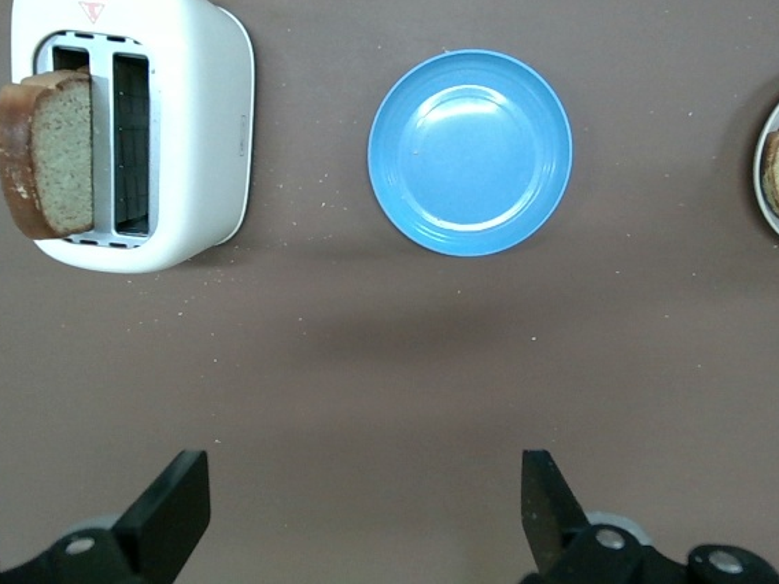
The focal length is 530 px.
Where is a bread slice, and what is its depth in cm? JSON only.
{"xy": [44, 111], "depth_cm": 32.2}
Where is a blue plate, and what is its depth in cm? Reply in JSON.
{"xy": [471, 144], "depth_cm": 53.2}
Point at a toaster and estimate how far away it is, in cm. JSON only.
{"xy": [166, 55], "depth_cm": 36.5}
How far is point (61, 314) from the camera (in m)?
0.576
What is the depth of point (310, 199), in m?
0.550
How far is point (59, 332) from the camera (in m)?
0.581
